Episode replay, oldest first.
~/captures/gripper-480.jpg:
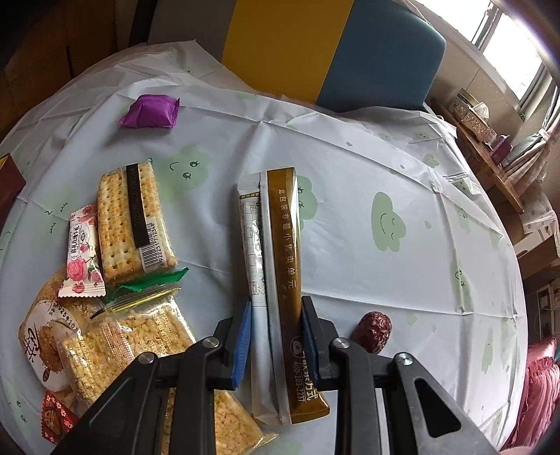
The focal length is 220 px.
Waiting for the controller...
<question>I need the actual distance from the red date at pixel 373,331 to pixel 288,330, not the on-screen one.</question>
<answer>It comes to 2.4 inches.</answer>
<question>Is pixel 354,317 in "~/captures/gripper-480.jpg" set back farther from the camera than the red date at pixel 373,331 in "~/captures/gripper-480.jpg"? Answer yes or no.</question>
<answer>yes</answer>
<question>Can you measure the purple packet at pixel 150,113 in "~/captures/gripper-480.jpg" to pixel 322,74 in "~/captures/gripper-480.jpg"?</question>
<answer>roughly 25.9 inches</answer>
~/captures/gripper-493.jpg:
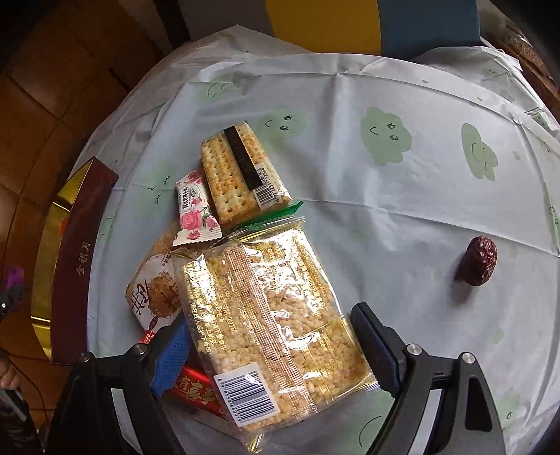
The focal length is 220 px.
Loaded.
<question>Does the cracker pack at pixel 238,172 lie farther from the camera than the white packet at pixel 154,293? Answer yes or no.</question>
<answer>yes</answer>
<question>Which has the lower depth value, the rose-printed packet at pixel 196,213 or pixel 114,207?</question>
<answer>The rose-printed packet at pixel 196,213 sits closer.</answer>
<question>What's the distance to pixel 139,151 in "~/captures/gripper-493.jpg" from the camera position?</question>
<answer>9.2 inches, roughly.</answer>
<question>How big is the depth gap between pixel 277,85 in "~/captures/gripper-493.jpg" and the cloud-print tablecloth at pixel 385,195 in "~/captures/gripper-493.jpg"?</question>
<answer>Pixel 277,85 in "~/captures/gripper-493.jpg" is 2.5 inches farther back.</answer>
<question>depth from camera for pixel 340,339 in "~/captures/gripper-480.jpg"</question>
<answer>Approximately 3.0 inches.</answer>
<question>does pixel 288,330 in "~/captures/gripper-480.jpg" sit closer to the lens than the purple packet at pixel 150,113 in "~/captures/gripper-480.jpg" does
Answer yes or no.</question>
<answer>yes</answer>
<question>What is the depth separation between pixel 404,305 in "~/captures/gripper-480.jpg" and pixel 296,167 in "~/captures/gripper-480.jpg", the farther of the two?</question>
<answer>It's 1.5 inches farther away.</answer>
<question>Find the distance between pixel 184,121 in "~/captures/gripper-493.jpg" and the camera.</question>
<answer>8.3 inches or so.</answer>
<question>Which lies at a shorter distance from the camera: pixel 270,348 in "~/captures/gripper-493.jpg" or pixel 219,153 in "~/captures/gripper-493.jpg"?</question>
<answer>pixel 270,348 in "~/captures/gripper-493.jpg"</answer>
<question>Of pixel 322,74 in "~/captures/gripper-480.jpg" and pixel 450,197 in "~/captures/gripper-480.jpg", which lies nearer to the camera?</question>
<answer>Closer: pixel 450,197 in "~/captures/gripper-480.jpg"</answer>
